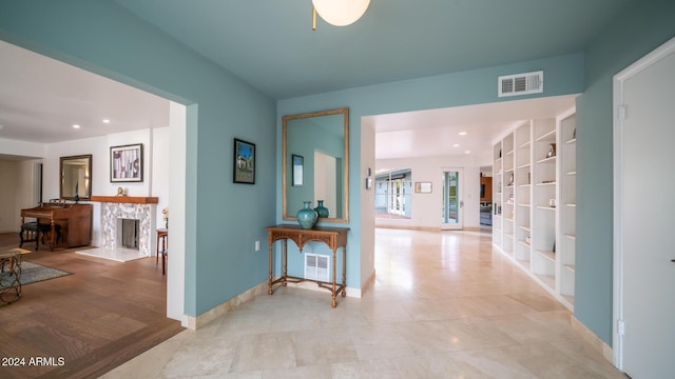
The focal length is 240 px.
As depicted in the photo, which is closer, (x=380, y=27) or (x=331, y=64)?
(x=380, y=27)

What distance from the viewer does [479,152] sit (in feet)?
24.4

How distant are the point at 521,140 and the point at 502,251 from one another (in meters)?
2.31

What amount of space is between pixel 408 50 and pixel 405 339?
8.35ft

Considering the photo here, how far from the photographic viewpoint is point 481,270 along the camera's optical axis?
4.03 m

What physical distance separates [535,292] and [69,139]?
31.9 ft

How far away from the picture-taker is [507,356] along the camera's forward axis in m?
1.87

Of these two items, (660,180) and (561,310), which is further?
(561,310)

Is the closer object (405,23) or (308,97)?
(405,23)

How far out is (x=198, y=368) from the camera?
172 cm

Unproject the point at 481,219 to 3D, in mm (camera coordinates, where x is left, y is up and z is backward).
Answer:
(-6273, -1310, -10586)

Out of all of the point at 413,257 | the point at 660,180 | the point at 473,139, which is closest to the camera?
the point at 660,180

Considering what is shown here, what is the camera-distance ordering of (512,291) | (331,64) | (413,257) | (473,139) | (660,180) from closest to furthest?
1. (660,180)
2. (331,64)
3. (512,291)
4. (413,257)
5. (473,139)

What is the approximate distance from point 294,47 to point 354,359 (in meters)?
2.61

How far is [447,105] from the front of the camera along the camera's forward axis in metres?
2.60

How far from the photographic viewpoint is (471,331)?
7.27ft

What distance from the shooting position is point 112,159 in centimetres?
523

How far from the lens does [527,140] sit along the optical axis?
163 inches

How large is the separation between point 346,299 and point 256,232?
53.7 inches

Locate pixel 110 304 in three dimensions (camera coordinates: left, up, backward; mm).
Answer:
(2489, -1265, -2660)

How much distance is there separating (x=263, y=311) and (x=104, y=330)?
1.36 metres

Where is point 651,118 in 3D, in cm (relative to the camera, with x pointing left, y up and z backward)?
(-199, 45, -154)

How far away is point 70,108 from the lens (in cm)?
368
